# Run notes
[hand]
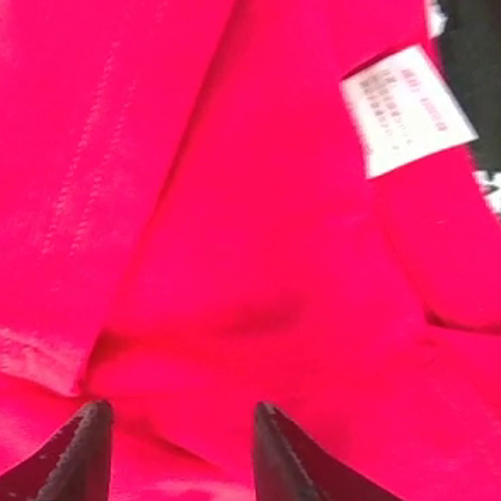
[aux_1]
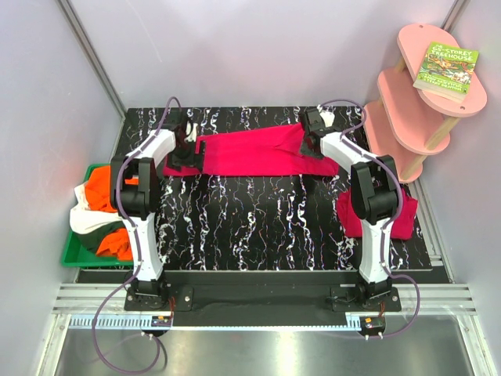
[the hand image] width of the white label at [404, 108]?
2.1 centimeters
